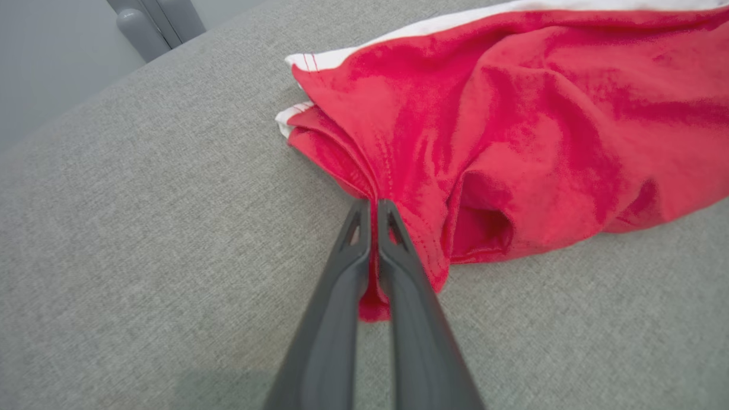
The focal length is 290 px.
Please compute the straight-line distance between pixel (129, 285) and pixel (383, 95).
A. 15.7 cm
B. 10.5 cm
A.
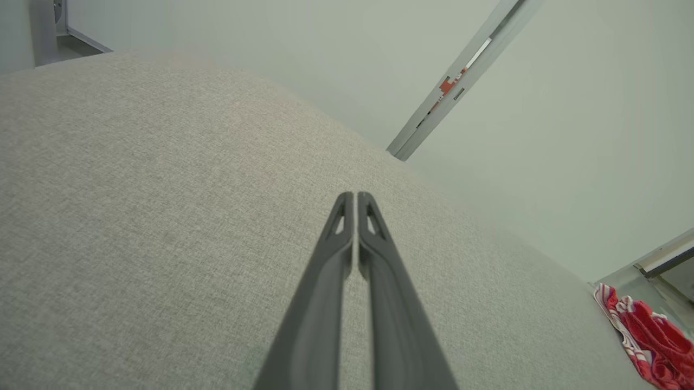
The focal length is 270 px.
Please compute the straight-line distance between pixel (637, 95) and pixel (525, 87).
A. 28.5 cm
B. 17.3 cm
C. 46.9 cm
A.
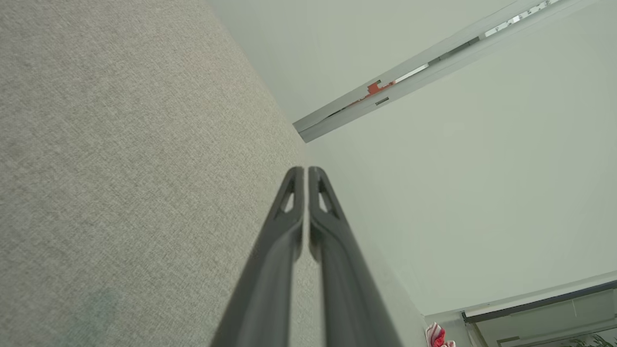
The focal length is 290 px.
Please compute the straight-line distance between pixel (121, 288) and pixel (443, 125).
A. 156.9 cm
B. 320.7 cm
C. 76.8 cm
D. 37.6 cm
C.
